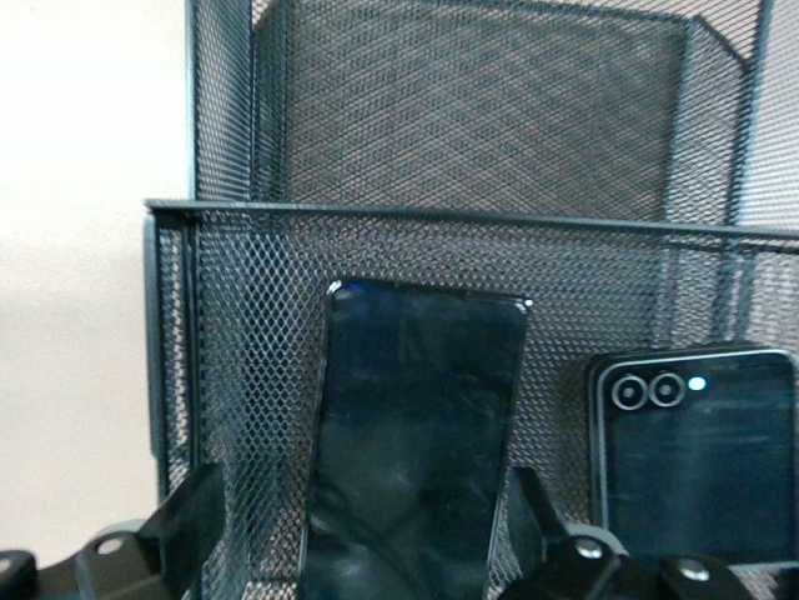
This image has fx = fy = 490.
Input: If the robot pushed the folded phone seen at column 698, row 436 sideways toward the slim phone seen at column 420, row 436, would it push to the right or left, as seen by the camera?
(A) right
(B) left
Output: (B) left
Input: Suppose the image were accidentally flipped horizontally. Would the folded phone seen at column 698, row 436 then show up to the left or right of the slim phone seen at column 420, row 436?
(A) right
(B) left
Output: (B) left
